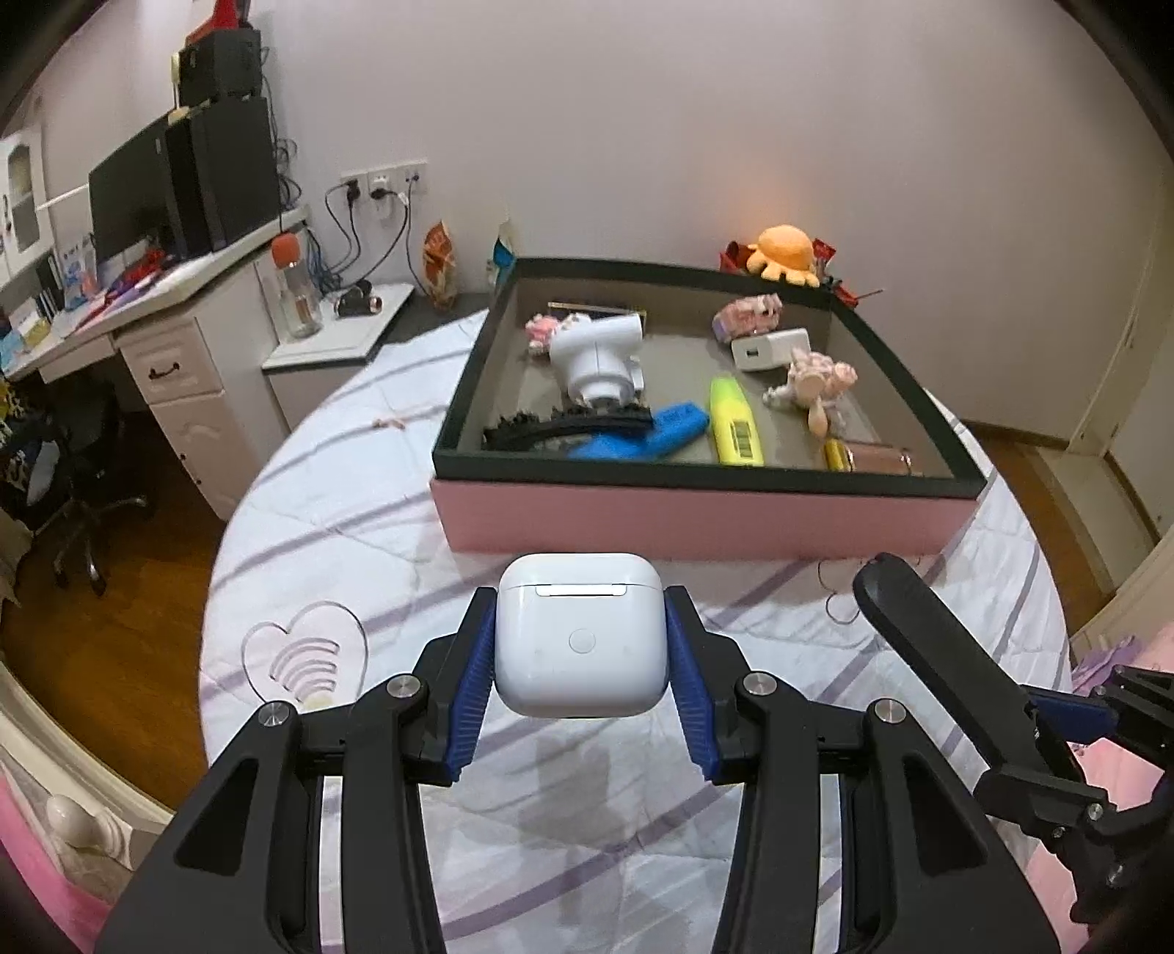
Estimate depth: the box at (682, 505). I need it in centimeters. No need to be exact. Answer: The depth is 18 cm.
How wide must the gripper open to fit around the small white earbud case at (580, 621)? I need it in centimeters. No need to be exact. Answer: Around 4 cm, I'd say.
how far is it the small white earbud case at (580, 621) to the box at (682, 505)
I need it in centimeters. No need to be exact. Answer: About 9 cm apart.
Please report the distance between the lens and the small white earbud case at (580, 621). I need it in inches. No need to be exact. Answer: Around 4 in.
